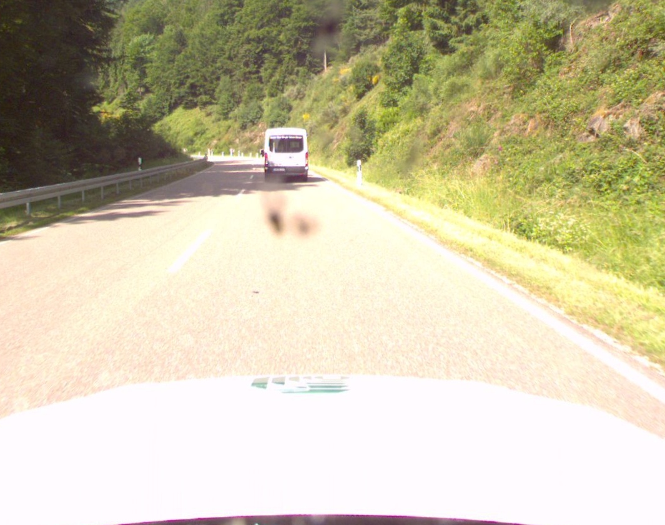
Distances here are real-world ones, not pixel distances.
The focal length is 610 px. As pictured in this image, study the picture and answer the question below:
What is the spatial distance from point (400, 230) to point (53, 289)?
252 inches

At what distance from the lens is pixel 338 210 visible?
1509cm

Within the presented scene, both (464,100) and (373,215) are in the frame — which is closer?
(373,215)

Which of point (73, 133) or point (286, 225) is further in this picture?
point (73, 133)

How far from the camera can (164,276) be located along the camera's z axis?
24.3 ft

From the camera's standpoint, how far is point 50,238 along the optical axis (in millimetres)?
10984

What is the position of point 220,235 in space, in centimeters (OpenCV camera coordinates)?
(-208, -52, 1112)

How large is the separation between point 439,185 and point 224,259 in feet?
41.8

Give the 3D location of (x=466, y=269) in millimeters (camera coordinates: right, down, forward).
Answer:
(1650, 45, 7823)

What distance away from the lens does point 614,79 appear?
18.1m

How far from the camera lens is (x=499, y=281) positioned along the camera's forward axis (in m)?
7.26

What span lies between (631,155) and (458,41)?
26.7 m

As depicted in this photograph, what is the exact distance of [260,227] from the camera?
12010 millimetres

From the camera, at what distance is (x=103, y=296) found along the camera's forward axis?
21.1ft

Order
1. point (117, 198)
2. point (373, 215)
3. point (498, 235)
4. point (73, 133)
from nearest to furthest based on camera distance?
1. point (498, 235)
2. point (373, 215)
3. point (117, 198)
4. point (73, 133)

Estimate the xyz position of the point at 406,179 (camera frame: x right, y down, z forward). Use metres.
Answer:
(2.68, -3.04, 22.26)

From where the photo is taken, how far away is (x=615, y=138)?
1433 centimetres

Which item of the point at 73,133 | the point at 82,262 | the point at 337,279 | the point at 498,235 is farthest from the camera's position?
the point at 73,133

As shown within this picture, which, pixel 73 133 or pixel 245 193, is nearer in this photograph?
pixel 245 193

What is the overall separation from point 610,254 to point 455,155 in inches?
604

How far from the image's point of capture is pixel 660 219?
325 inches

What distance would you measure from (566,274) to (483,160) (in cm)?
1374

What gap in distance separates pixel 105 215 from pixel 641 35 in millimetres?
15172
